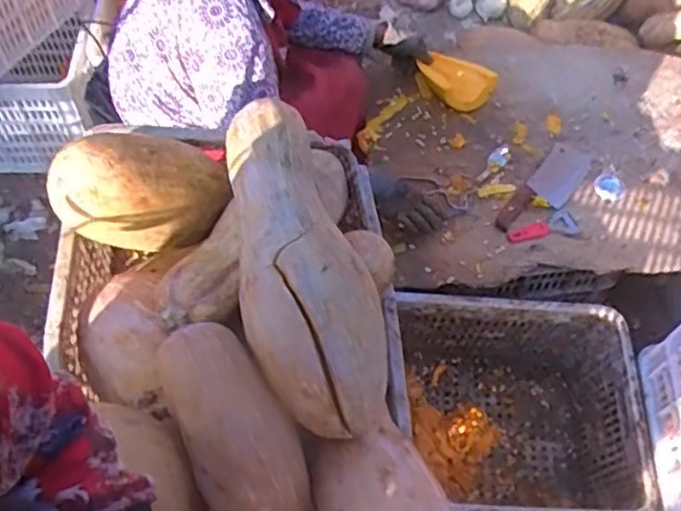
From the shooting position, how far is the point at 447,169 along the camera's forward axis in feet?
4.466

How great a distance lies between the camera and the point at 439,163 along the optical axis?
1367 millimetres

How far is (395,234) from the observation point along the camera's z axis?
121.5 cm

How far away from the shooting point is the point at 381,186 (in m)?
1.181

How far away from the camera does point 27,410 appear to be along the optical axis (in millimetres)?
337

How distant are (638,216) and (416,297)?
49.6 centimetres

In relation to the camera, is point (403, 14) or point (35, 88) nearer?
point (35, 88)

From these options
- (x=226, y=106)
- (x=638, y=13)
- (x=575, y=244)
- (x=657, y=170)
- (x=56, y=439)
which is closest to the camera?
(x=56, y=439)

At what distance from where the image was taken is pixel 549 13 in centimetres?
216.1

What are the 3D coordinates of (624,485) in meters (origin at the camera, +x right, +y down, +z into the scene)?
(0.477, 0.387, 1.126)

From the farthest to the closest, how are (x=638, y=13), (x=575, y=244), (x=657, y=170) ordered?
(x=638, y=13) → (x=657, y=170) → (x=575, y=244)

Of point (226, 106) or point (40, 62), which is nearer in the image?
point (226, 106)

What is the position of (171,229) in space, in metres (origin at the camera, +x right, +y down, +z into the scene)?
(-0.189, -0.029, 0.750)

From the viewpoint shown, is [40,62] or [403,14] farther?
[403,14]

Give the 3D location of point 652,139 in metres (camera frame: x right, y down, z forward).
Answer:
(0.684, -0.255, 1.468)

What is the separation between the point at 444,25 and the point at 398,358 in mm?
1692

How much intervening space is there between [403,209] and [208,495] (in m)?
0.665

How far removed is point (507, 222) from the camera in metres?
1.274

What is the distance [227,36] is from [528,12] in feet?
4.840

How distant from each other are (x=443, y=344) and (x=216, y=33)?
71.0cm

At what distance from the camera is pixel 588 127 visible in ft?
4.867

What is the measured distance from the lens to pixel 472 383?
4.480ft

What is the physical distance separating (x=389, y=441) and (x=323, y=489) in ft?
0.279
